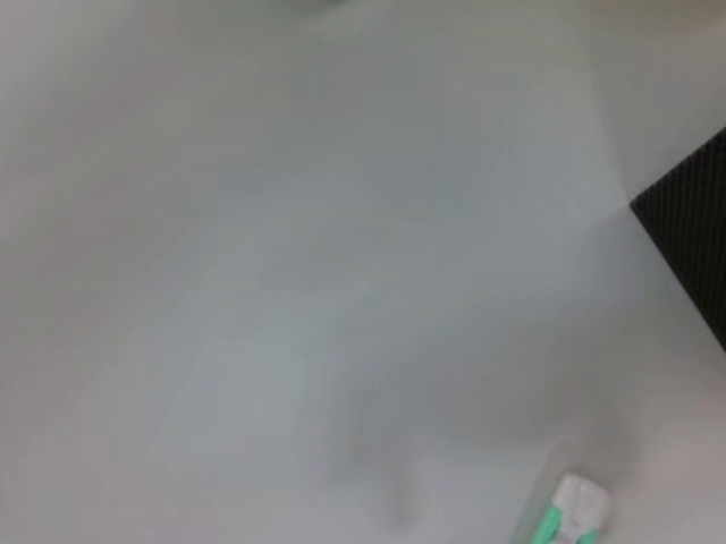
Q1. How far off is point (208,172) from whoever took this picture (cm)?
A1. About 23.4 cm.

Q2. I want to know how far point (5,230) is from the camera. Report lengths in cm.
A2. About 23.7 cm.

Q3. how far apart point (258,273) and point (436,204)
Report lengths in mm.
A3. About 63 mm.

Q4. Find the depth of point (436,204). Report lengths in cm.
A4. About 22.7 cm.

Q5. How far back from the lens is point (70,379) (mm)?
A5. About 228 mm.

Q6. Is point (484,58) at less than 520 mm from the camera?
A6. Yes.

